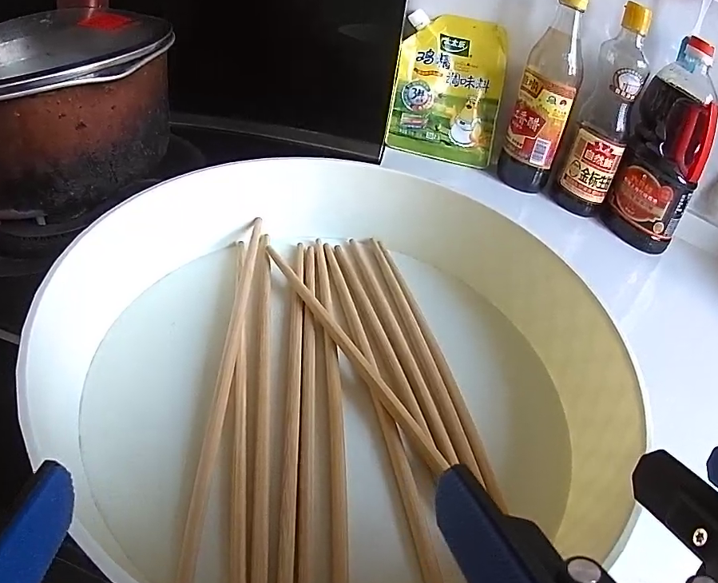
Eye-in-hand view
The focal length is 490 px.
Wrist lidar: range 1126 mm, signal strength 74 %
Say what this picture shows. It shows wooden chopsticks lying in a large round pale container in a kitchen, with condiments and a lidded pot behind it.
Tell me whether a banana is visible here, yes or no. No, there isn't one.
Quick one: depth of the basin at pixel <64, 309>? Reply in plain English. Its depth is about 0.195m.
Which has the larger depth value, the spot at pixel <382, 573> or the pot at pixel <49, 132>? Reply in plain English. The pot at pixel <49, 132>.
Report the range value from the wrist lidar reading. The wrist lidar range reads 1126 mm.
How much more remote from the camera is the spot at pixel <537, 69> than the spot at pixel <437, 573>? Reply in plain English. Estimated 0.288m.
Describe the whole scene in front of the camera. A wide, round, pale container holds a loose bundle of wooden chopsticks, most lying lengthwise with a couple crossing the others. Behind it on a white counter are a yellow pouch and three bottles of dark liquid, and a brown lidded pot sits at the upper left. Blue and black gripper parts show at the bottom edges.
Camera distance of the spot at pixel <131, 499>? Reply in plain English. Roughly 0.174m.
